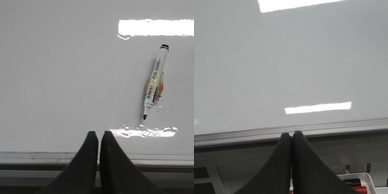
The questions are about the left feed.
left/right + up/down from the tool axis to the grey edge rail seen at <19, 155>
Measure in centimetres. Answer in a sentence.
Jog 12.4 cm left and 13.6 cm down.
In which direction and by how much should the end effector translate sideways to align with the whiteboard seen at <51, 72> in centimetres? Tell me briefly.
Probably 8.3 cm left.
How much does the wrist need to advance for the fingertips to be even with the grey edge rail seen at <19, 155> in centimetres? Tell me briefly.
About 16.4 cm along the axis.
